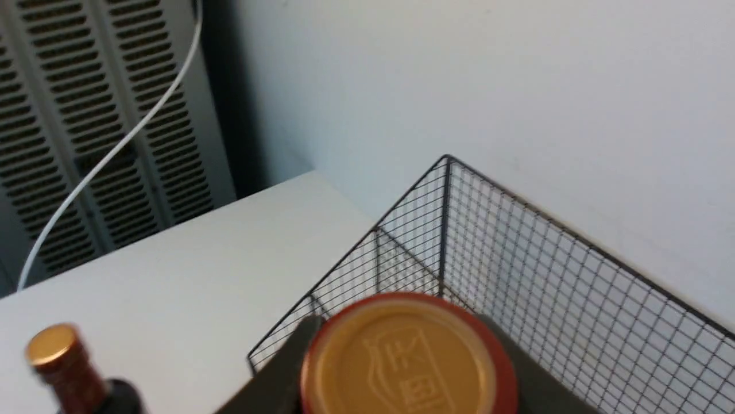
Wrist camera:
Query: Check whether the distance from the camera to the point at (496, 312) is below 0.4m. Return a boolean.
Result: false
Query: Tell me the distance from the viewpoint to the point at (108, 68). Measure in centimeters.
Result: about 86.1cm
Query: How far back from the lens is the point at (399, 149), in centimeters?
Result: about 68.5cm
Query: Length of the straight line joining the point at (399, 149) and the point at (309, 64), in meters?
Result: about 0.238m
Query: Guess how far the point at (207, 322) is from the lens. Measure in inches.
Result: about 27.3in
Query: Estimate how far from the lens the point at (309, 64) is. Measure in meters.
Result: about 0.813m
